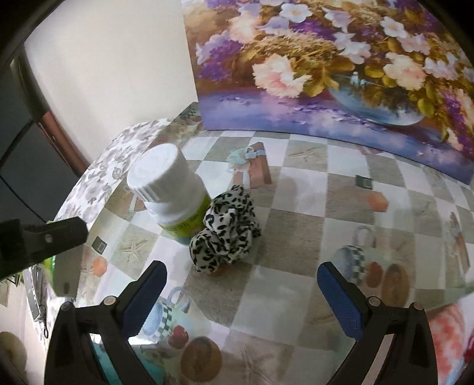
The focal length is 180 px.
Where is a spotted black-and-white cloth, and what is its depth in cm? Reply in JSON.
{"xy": [231, 225], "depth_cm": 14.7}
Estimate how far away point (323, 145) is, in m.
0.24
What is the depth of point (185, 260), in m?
0.19
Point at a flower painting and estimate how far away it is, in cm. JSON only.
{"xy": [361, 95], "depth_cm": 18.1}
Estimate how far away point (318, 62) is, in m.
0.17
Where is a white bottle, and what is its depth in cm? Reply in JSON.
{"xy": [175, 197], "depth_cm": 13.1}
